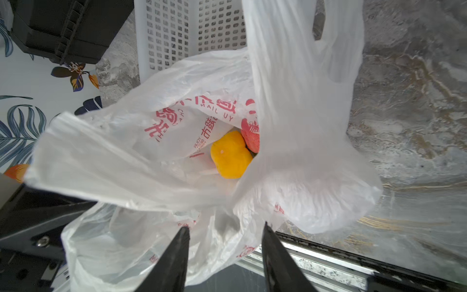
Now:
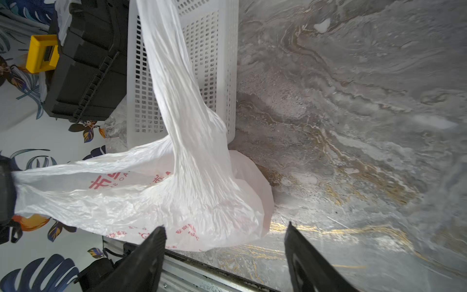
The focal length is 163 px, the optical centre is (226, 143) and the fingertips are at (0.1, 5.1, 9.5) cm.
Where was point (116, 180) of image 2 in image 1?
[172, 124]
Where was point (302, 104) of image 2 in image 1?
[401, 23]
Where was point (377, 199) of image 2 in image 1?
out of view
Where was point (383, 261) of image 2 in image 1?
out of view
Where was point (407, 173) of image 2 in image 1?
out of view
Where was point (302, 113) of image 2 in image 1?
[398, 38]
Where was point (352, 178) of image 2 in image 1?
[458, 125]
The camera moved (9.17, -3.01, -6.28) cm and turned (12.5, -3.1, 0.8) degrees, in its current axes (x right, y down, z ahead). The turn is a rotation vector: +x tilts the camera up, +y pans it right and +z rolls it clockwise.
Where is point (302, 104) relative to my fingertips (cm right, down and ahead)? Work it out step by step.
Match in image 1: (401, 23)
Lens distortion: small
Corrected for the turn = (401, 23) rotated by (-12.5, 3.1, -0.8) degrees = (395, 64)
Parallax in x = 395 − 302 = 93 px
Pixels from centre = 395 − 226 = 169 px
Depth = (focal length × move right − pixels from centre × move ahead) ÷ parallax = (163 × 9.17 − 169 × (-6.28)) ÷ 93 = (1494.71 − (-1061.32)) ÷ 93 = 2556.03 ÷ 93 = 27.5 cm
Right of the camera ≈ 12.8 cm
Down from the camera ≈ -6.1 cm
From the fingertips = (right, down, depth) − fingertips = (12.8, -6.1, 27.5) − (0.1, 5.1, 9.5) = (12.7, -11.2, 18.0) cm
Between the fingers? no
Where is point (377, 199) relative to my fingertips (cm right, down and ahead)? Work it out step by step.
Match in image 1: out of view, so can't triangulate
Estimated depth ≈ 21.9 cm
Right of the camera ≈ 20.3 cm
Down from the camera ≈ 7.1 cm
From the fingertips = (right, down, depth) − fingertips = (20.3, 7.1, 21.9) − (0.1, 5.1, 9.5) = (20.2, 2.0, 12.4) cm
Between the fingers? no
